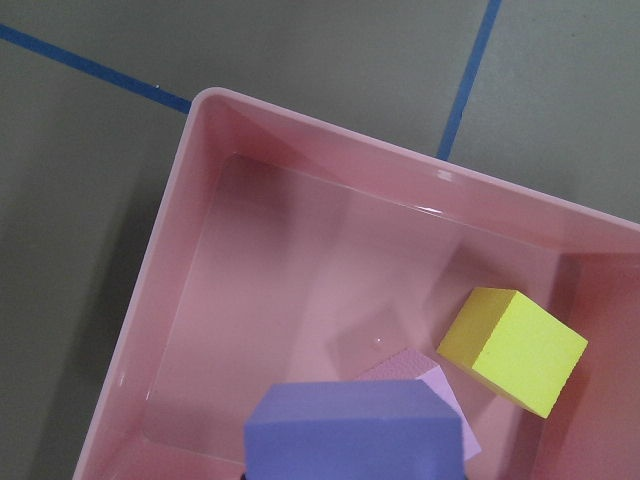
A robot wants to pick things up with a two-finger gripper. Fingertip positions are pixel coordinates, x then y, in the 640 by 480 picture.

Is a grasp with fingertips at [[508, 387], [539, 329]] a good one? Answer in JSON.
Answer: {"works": false, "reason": "too_narrow"}

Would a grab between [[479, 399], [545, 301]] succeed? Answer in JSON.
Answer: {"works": true}

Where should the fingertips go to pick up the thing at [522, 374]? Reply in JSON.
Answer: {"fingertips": [[481, 396], [539, 302]]}

